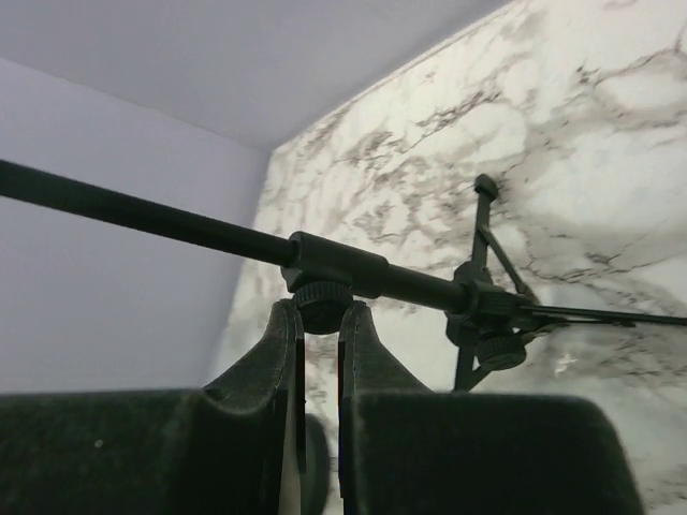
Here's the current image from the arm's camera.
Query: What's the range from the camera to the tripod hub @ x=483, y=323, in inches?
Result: 7.7 in
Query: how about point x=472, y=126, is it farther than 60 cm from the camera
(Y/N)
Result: N
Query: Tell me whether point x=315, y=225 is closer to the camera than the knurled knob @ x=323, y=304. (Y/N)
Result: N
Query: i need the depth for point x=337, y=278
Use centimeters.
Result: 15.7 cm
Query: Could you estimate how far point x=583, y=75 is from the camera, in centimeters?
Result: 25.3 cm
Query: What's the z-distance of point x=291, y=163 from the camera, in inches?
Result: 27.7 in
